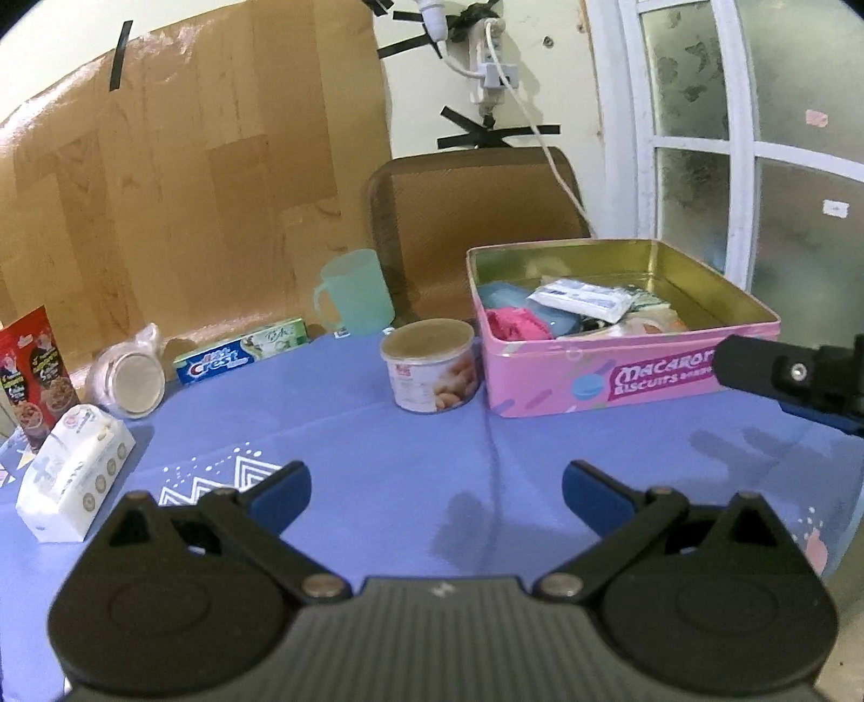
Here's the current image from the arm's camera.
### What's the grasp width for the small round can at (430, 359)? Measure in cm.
Best guess: 7.4 centimeters.

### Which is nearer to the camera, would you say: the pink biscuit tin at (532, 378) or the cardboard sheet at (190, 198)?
The pink biscuit tin is nearer the lens.

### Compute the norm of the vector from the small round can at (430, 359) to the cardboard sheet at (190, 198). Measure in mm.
Straight line: 443 millimeters.

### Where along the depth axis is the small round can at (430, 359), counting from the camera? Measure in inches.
The small round can at (430, 359) sits about 12.7 inches away.

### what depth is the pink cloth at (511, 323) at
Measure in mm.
I'd say 362 millimeters.

